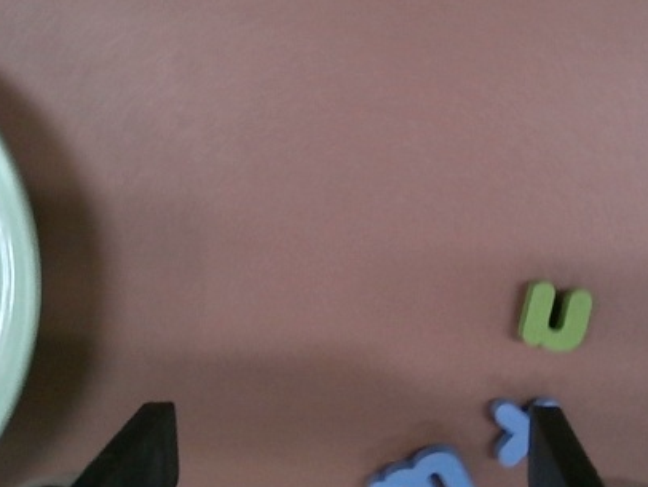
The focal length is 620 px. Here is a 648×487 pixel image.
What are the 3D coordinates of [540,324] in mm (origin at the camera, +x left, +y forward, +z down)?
(-81, 226, 31)

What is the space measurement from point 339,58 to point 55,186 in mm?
119

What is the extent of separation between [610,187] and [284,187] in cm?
12.5

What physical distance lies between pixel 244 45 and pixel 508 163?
11.0cm

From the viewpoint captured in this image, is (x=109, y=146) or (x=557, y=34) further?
(x=109, y=146)

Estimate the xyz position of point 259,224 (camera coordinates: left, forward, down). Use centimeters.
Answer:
(2.4, 24.1, -0.8)

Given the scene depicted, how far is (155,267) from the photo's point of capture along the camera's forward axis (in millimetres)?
246

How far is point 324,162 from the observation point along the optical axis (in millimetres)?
237

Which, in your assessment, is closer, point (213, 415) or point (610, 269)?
point (610, 269)

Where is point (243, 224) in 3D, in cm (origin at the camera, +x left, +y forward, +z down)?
(3.0, 24.2, -0.8)

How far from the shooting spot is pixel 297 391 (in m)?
0.246

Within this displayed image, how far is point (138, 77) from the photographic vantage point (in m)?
0.241

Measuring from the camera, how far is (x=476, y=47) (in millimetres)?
227

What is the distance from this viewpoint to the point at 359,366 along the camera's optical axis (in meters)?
0.243

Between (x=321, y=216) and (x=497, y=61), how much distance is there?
0.293ft

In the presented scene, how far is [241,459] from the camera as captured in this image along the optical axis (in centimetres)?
25.0

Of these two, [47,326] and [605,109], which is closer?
[605,109]

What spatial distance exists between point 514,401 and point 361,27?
0.156 meters

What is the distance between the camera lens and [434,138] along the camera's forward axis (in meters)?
0.232

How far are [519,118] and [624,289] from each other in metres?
0.078

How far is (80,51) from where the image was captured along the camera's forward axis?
24.2 cm
